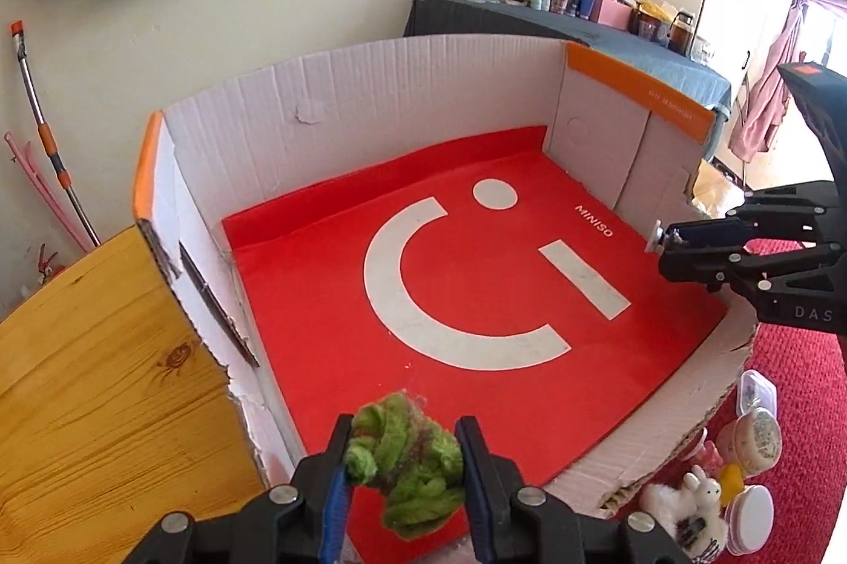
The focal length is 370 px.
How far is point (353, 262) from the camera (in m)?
0.213
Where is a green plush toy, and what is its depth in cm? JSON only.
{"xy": [401, 455], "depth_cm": 9.6}
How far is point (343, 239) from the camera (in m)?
0.222
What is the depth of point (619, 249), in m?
0.221
